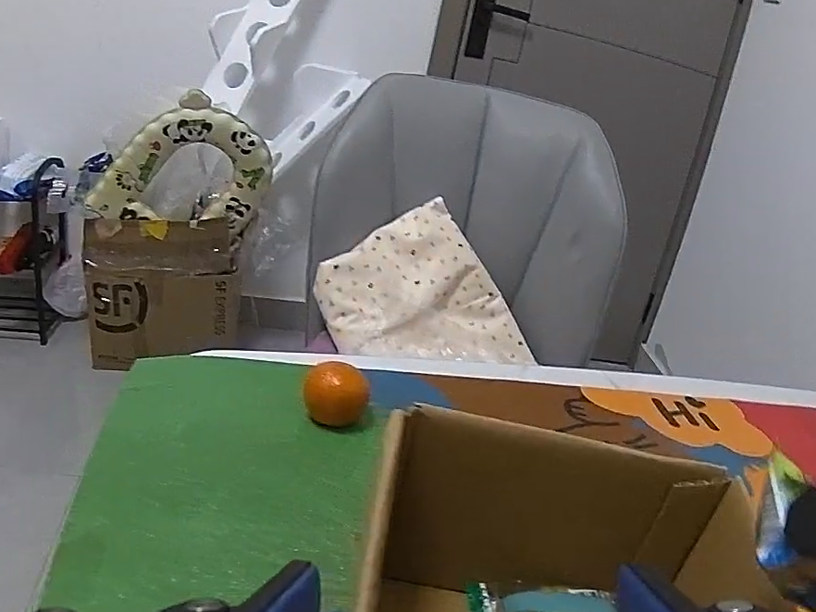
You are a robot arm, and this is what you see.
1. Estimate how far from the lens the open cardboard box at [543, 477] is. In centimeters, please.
29.9
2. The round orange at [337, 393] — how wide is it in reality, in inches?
1.7
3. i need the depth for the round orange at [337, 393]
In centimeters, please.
43.3
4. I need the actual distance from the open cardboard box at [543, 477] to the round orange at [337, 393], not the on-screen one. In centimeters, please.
18.2
